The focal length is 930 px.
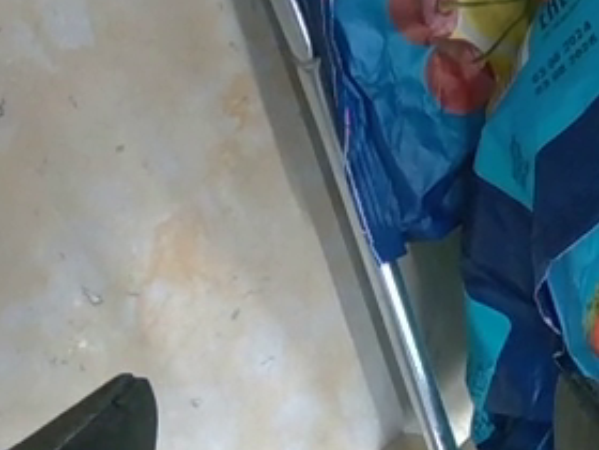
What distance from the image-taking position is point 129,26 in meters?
0.254

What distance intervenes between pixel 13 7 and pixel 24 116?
0.087ft

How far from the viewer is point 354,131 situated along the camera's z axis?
25.8 cm

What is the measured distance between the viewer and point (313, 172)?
0.297m

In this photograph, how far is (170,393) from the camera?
26.7 centimetres

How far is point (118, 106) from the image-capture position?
0.253 metres

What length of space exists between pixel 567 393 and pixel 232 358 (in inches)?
6.27

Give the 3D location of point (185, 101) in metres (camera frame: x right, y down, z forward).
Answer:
(-0.032, -0.034, 0.266)

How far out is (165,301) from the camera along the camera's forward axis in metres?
0.265

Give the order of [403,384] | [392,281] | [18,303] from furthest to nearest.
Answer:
[403,384] > [392,281] > [18,303]

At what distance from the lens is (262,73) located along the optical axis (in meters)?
0.282

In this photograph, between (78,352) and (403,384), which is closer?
(78,352)

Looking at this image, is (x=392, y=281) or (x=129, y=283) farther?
(x=392, y=281)

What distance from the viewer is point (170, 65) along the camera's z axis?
0.262 metres

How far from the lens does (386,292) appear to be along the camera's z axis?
285mm

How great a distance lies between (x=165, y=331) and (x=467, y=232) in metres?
0.091

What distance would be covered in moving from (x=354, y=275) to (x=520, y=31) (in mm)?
98

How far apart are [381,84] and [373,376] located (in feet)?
0.364

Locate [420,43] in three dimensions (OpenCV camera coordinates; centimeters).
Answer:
(3.3, -4.9, 25.1)

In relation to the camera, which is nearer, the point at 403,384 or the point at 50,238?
the point at 50,238

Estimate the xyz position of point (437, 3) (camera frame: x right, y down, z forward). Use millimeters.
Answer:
(37, -59, 249)

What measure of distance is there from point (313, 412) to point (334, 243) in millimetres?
56

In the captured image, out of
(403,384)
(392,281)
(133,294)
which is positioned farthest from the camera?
(403,384)
